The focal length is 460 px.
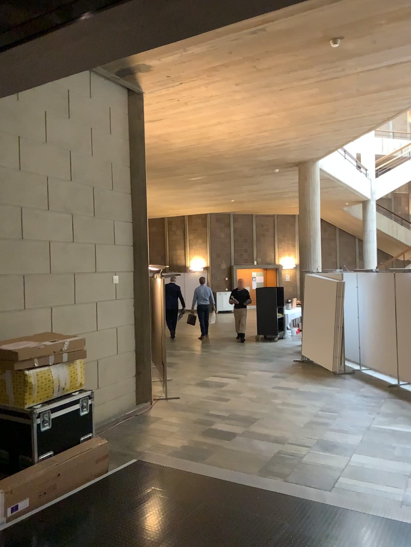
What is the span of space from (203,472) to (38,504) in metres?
1.59

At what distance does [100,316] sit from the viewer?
16.2 ft

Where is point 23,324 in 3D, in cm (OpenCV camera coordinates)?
(-175, 51, 437)

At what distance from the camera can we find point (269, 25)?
168 centimetres

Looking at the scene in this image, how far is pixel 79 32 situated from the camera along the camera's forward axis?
1.71 m

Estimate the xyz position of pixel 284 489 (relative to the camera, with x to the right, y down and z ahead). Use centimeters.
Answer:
(72, 199, 418)

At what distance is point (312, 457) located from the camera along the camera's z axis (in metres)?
4.79

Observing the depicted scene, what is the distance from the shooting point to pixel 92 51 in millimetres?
1846

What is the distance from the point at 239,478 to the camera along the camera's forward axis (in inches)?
176

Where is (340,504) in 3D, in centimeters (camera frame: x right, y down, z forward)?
(115, 200, 392)

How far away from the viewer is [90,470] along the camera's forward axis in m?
4.46

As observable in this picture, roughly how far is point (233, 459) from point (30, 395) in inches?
84.9

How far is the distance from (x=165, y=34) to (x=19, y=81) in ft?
2.68

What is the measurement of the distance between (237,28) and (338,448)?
4.52 metres

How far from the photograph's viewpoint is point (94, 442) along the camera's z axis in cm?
457

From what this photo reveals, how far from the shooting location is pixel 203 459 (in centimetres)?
478
